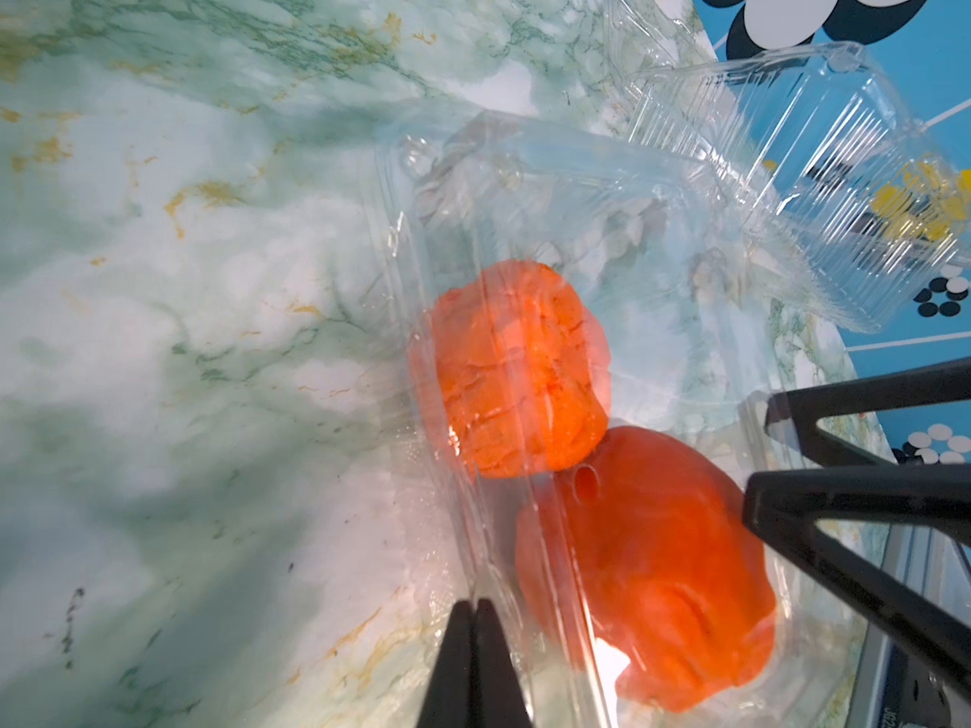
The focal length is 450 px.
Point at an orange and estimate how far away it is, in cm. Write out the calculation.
Pixel: (639, 510)
Edges: (598, 637), (735, 484)
Size in pixels = √((735 − 598)² + (637 − 484)²) = 205 px
Real size ≈ 5.9 cm
Distance from the camera = focal length × real size ÷ size in pixels = 450 × 5.9 ÷ 205 = 13.0 cm
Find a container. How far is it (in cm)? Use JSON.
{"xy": [844, 185], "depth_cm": 43.8}
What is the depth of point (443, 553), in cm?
15.5
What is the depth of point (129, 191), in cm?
12.7
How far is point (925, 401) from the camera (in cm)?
13.9
